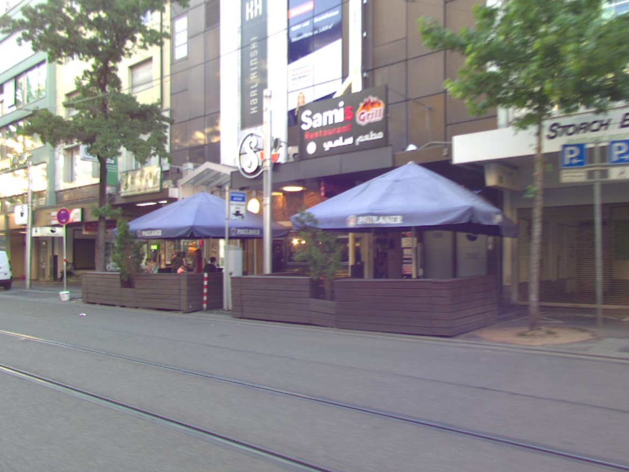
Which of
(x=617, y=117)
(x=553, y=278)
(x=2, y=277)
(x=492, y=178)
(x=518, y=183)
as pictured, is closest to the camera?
(x=617, y=117)

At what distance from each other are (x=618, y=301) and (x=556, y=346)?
8.35 m

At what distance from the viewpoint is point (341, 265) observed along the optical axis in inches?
435

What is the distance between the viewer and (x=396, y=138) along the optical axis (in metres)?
16.2

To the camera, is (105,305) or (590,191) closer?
(590,191)

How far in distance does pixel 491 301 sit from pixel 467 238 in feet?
16.2

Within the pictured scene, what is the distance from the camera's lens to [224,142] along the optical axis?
70.0ft

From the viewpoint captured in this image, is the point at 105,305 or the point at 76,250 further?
the point at 76,250

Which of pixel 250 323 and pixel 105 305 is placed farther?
pixel 105 305

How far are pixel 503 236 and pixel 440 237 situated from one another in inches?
113

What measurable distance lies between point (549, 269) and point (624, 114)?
7336 mm

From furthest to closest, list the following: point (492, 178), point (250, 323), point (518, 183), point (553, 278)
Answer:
point (553, 278)
point (492, 178)
point (518, 183)
point (250, 323)

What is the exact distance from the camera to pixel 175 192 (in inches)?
780

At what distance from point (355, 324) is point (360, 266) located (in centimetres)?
666

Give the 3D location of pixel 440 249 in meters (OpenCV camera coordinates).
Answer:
(3.65, 0.37, 15.59)

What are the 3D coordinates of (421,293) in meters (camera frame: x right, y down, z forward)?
(1.89, 0.99, 9.47)

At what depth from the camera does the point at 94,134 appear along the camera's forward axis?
17.7 meters

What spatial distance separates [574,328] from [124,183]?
57.2 feet

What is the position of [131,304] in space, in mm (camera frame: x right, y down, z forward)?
(-5318, 1938, 15863)

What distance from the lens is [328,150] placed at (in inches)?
579

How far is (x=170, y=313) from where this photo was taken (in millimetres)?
14583

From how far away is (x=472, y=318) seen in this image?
9.75 meters

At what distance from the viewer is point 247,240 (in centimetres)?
1872
